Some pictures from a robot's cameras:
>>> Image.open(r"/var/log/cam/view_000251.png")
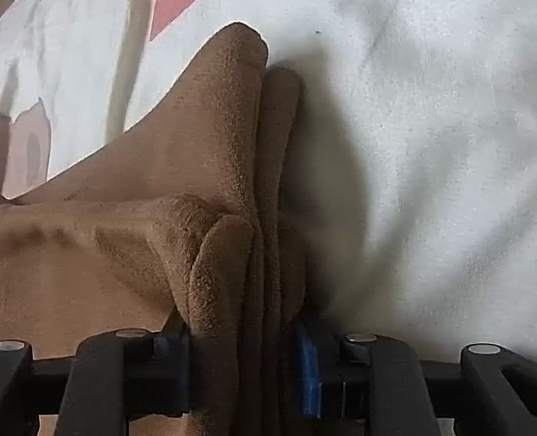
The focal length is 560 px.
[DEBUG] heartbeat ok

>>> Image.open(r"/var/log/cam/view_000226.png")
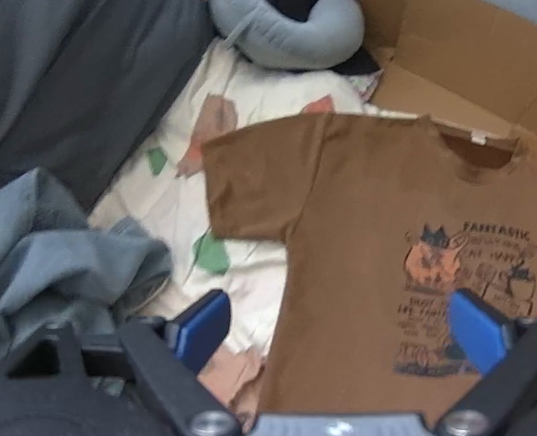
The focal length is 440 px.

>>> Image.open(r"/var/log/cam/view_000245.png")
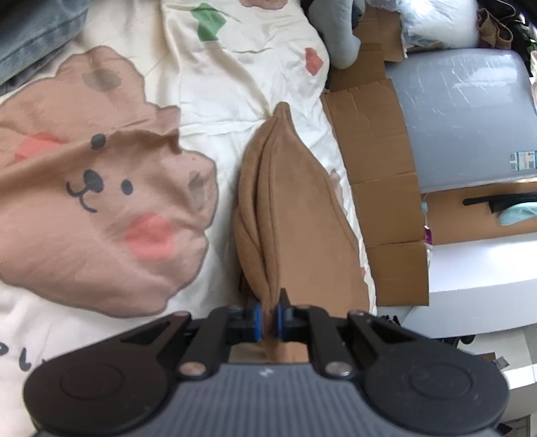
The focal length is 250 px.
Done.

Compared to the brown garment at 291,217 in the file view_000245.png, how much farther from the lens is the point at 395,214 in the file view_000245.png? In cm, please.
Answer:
about 35.9 centimeters
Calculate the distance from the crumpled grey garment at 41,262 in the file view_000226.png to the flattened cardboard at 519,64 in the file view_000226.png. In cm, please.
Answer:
about 76.9 centimeters
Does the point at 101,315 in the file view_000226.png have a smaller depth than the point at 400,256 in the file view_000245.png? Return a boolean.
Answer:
true
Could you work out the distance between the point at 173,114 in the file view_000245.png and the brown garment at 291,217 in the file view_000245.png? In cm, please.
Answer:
about 17.6 centimeters
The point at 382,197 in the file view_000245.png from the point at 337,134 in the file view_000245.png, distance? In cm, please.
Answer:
about 21.9 centimeters
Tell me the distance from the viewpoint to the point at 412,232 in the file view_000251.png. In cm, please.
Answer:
about 14.2 centimeters
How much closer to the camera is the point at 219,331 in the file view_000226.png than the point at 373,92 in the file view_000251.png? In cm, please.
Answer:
3.4 centimeters
